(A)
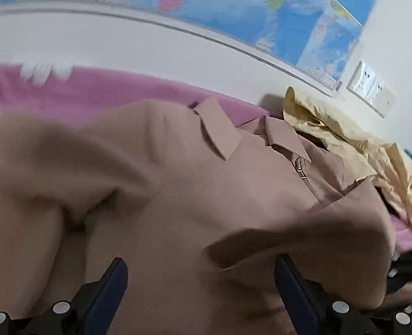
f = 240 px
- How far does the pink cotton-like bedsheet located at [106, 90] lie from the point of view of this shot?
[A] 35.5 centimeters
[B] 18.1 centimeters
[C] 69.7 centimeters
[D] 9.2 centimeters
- A
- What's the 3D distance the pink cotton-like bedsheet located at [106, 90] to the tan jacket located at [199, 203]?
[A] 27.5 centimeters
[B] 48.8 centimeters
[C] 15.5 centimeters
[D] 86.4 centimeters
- A
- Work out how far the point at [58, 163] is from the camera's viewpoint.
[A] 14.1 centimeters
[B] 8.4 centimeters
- A
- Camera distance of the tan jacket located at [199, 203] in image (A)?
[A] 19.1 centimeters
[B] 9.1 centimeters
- A
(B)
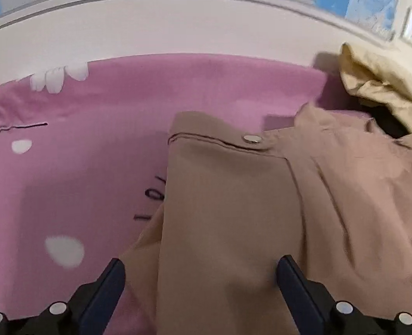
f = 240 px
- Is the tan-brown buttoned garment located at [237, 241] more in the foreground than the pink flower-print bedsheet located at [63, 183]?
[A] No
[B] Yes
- B
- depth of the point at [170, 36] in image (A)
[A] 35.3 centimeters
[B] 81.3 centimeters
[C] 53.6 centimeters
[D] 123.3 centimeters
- A
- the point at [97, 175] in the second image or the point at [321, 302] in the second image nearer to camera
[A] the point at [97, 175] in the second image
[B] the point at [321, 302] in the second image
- B
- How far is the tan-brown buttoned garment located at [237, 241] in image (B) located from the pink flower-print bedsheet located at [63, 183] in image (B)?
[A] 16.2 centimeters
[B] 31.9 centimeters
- A
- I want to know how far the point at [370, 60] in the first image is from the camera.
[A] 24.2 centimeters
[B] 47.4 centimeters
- B
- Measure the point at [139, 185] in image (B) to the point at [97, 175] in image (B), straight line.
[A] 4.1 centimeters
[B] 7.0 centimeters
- A
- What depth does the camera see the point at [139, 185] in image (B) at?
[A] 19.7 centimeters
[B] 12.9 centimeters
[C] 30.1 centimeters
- A
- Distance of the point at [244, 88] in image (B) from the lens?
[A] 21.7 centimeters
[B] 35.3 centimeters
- B
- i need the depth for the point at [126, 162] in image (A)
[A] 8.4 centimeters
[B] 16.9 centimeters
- B
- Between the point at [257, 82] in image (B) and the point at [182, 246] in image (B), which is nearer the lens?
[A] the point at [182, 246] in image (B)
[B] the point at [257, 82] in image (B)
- A
